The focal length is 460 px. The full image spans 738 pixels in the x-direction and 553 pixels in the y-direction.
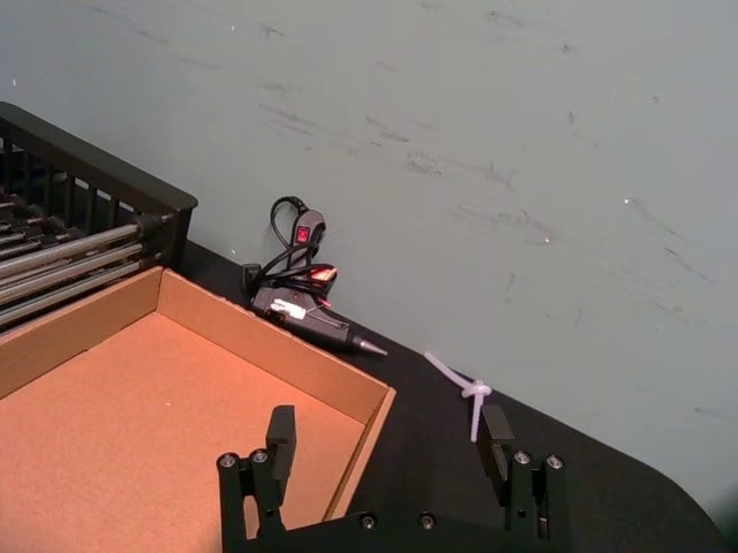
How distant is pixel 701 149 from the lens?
314 mm

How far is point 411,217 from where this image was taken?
1.289 feet

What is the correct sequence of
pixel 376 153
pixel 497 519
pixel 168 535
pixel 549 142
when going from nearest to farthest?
pixel 168 535
pixel 497 519
pixel 549 142
pixel 376 153

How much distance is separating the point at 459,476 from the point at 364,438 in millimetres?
85

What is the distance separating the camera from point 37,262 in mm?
246

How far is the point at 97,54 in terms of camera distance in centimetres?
43.8

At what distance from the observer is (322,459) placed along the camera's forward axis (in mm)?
295

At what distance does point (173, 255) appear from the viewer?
1.148ft

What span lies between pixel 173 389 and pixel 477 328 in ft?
0.844

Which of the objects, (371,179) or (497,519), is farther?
(371,179)

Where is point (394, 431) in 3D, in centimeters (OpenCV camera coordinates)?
(1.7, 11.2, 34.2)

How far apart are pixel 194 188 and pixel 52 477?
30.0 cm

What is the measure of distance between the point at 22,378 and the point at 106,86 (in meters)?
0.319

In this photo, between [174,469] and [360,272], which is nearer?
[174,469]

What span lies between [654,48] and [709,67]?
3.7 centimetres

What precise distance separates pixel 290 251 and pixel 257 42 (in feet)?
0.600

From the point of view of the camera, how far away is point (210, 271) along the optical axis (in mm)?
442

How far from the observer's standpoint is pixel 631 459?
41.4cm

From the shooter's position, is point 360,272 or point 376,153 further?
point 360,272

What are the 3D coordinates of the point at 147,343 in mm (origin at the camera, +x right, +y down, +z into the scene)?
(-163, 44, 327)

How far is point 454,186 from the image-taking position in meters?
0.373

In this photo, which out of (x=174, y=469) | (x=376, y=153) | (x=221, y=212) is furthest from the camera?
(x=221, y=212)

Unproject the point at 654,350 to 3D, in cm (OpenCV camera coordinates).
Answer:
(23.5, 5.6, 37.5)
